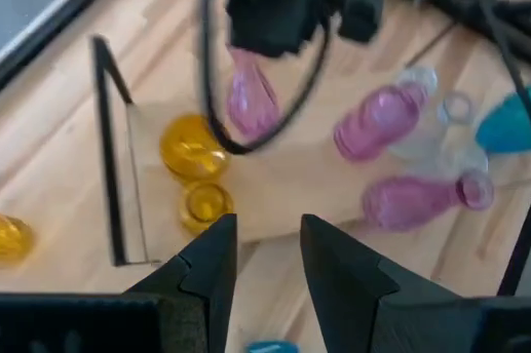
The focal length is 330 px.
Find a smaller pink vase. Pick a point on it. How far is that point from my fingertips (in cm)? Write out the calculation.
Where the fingertips would meet: at (274, 229), depth ≈ 11.0 cm
Smaller pink vase: at (383, 118), depth ≈ 35.3 cm
Ahead = object depth − fingertip depth = 35.3 − 11.0 = 24.3 cm
Right of the fingertips ≈ 13.9 cm
Down from the fingertips ≈ -7.5 cm
Total distance = √(ahead² + right² + down²) = √(24.3² + 13.9² + (-7.5)²) = 29.0 cm
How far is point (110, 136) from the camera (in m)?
0.272
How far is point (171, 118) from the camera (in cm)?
42.3
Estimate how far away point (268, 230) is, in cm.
40.1
